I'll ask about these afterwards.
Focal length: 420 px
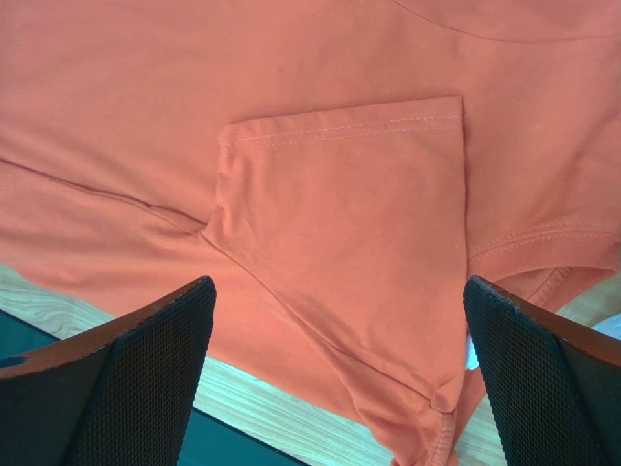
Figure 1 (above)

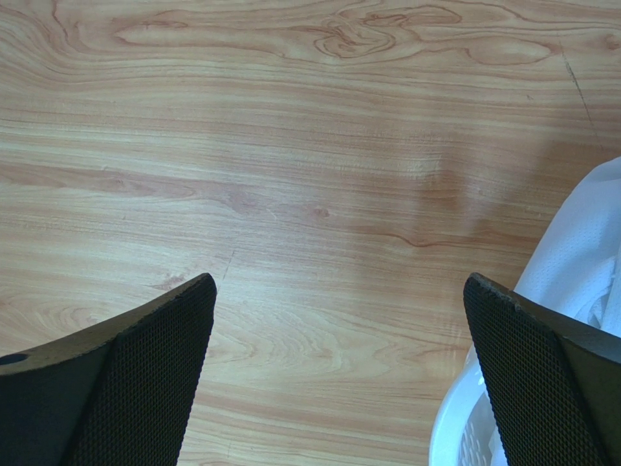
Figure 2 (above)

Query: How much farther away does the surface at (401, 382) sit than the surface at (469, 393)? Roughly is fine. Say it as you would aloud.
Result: Ninety-five millimetres
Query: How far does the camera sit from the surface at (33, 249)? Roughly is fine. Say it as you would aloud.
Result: Three hundred millimetres
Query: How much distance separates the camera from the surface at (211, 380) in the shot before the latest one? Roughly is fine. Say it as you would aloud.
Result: Three hundred forty-four millimetres
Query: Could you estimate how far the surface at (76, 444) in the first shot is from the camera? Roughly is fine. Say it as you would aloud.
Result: Seventy-five millimetres
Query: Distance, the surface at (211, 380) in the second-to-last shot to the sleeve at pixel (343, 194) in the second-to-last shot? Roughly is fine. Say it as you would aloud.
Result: One hundred ninety millimetres
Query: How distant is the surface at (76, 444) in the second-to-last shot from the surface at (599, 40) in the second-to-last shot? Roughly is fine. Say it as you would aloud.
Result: Two hundred seventy-six millimetres
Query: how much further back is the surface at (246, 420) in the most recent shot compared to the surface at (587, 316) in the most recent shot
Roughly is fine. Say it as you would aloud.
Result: One hundred forty-three millimetres
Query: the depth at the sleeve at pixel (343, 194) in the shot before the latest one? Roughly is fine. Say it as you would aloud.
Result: Two hundred seventy-four millimetres
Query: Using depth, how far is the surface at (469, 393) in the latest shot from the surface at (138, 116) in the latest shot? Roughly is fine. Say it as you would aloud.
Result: Two hundred forty-five millimetres
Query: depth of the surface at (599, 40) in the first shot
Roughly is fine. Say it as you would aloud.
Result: Two hundred ten millimetres
